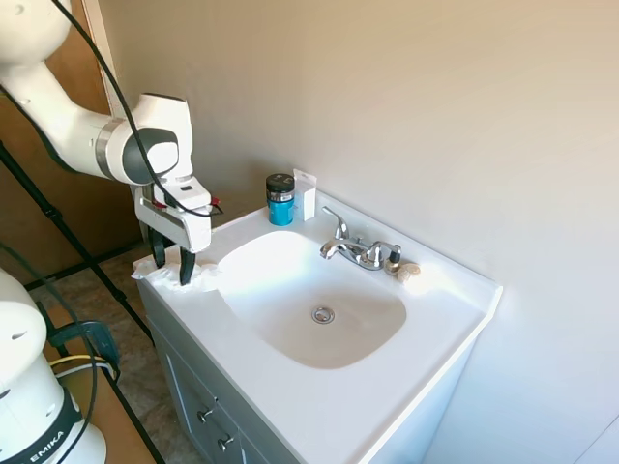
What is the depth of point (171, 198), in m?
0.64
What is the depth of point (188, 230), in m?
0.65
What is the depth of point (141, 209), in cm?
74.9
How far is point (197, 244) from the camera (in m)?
0.66
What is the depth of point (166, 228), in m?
0.70
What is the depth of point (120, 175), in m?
0.55
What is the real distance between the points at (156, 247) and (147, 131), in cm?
29.1
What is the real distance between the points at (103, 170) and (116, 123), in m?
0.07
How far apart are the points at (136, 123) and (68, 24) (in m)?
0.17
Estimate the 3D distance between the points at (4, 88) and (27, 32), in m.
0.16
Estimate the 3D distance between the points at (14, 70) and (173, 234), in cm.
33.6
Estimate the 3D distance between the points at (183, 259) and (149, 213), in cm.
11.6
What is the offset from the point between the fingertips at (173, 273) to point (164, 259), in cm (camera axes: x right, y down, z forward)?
-2.5, -2.6, 2.0
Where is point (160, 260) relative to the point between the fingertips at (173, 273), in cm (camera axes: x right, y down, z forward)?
-3.2, -2.5, 1.2
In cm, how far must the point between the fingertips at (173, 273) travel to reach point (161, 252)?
5.0
